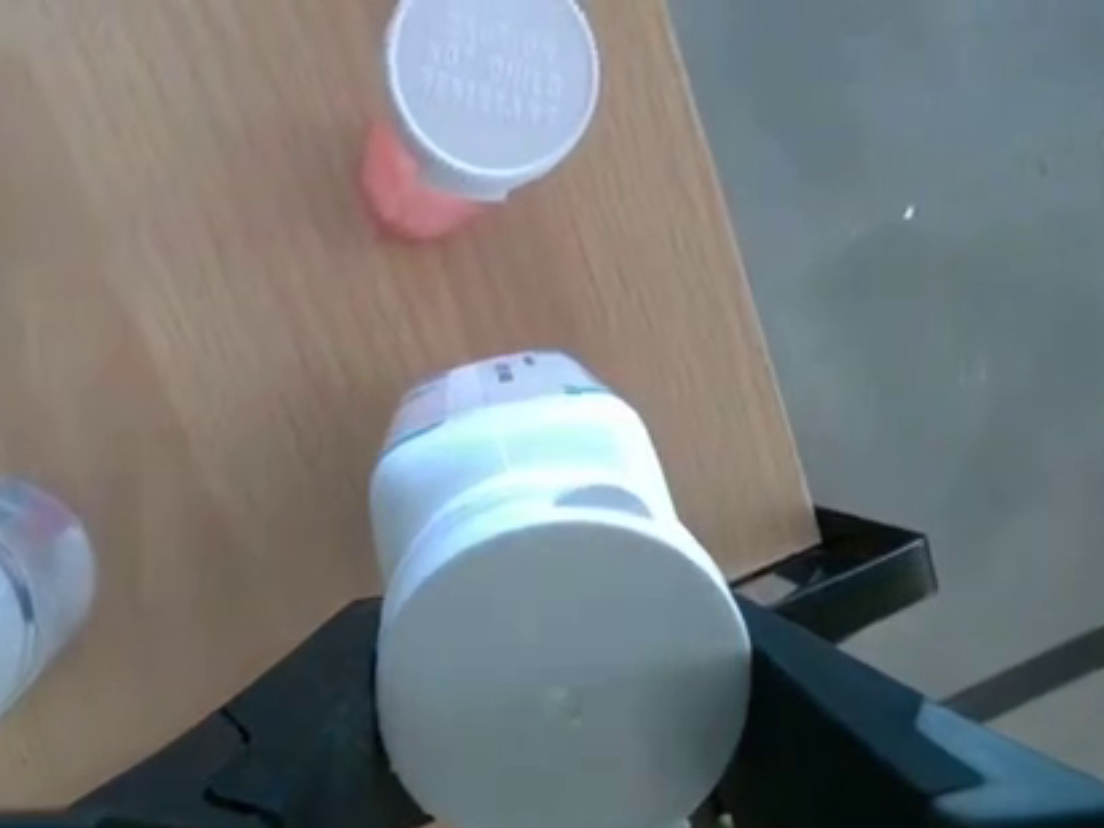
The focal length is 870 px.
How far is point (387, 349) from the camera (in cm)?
16.4
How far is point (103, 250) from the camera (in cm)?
15.2
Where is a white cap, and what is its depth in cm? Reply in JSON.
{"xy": [491, 57], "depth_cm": 10.1}
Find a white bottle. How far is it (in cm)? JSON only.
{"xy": [564, 647], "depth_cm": 8.6}
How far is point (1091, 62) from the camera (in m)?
1.290
